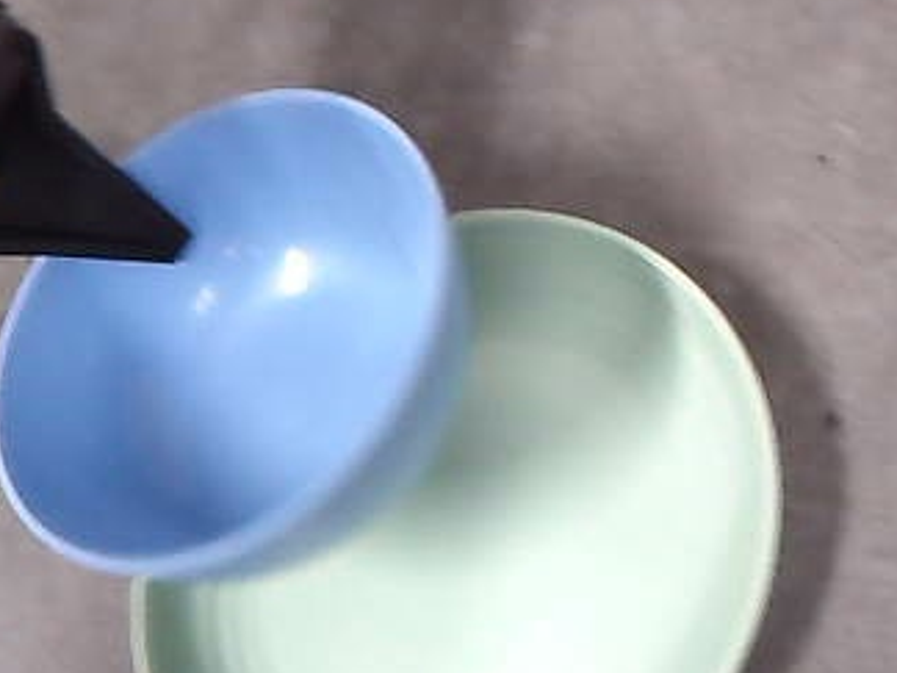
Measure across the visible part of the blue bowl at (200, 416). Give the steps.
Physical span: about 13.4 cm
Edge pixels: (47, 543), (425, 165)
Span in pixels = sqrt((425 - 47)^2 + (543 - 165)^2) = 535 px
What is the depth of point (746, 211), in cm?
36.9
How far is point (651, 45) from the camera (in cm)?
40.4
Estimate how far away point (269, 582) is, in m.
0.389
